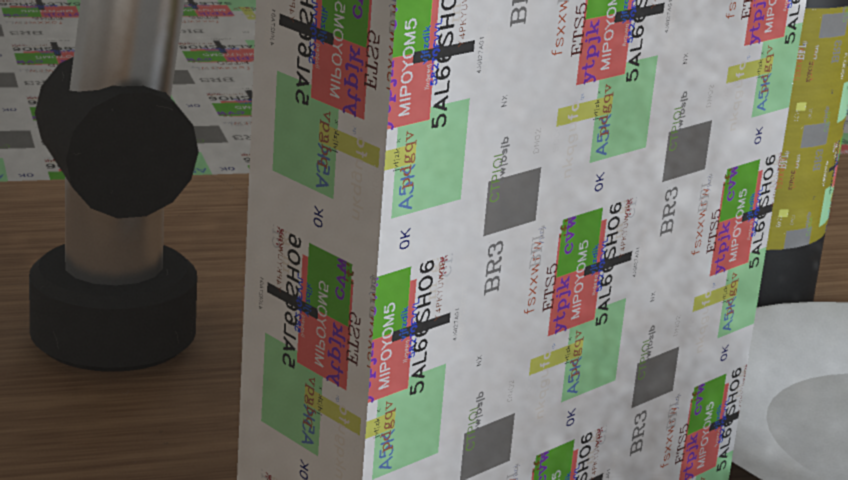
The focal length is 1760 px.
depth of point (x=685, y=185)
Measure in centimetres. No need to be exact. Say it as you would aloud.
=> Fifty-eight centimetres.
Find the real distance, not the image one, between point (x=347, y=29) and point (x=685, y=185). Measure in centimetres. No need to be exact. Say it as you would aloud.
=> Sixteen centimetres.
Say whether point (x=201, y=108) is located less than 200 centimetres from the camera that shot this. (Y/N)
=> N.
